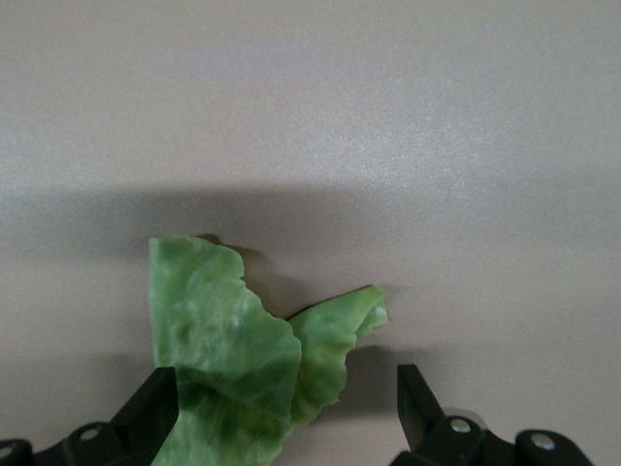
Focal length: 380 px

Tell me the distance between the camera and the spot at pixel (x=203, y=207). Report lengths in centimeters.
I'd say 15.7 centimetres.
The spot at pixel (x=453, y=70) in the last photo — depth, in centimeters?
About 15.0 centimetres from the camera.
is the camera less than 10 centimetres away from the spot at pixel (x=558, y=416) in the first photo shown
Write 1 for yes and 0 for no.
0
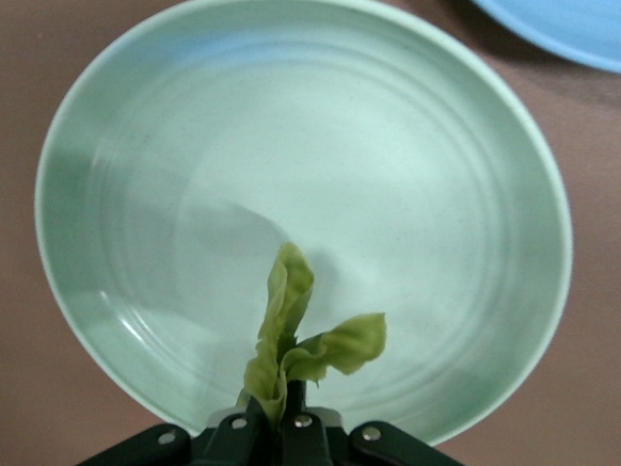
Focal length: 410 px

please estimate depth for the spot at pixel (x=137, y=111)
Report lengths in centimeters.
I'd estimate 15.1 centimetres.
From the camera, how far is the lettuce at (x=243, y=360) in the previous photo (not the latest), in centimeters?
It's 14.5 centimetres away.
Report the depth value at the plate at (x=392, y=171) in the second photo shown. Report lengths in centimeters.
Looks like 15.1 centimetres.
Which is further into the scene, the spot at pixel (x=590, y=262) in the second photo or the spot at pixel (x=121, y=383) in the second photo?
The farther one is the spot at pixel (x=121, y=383) in the second photo.
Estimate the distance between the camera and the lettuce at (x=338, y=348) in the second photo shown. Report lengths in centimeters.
Roughly 13.9 centimetres.
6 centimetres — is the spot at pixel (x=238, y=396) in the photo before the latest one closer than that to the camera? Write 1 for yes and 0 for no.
0
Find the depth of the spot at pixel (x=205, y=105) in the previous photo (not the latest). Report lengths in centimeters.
It's roughly 15.2 centimetres from the lens.
